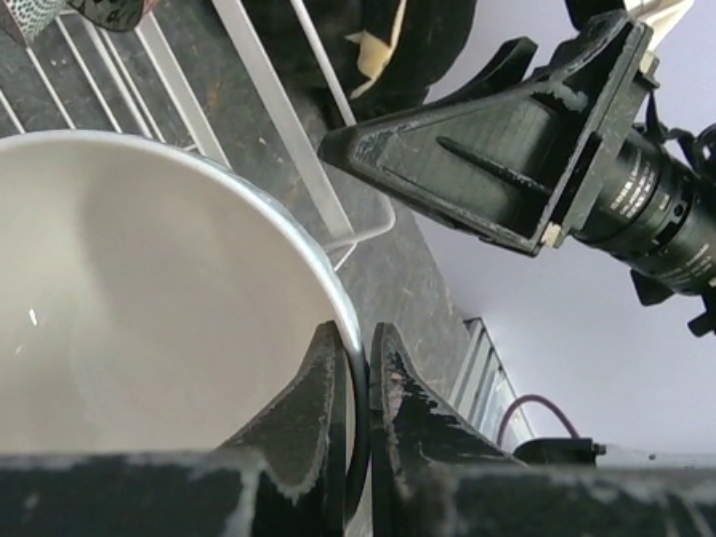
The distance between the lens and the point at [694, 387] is 30.2 in.
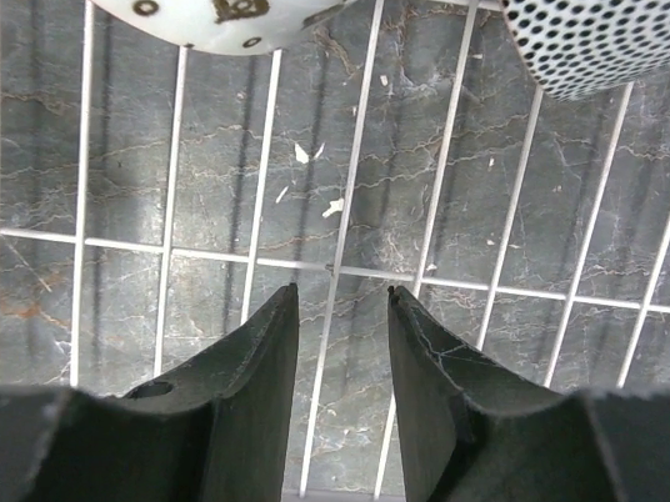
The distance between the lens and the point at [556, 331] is 8.3 in.
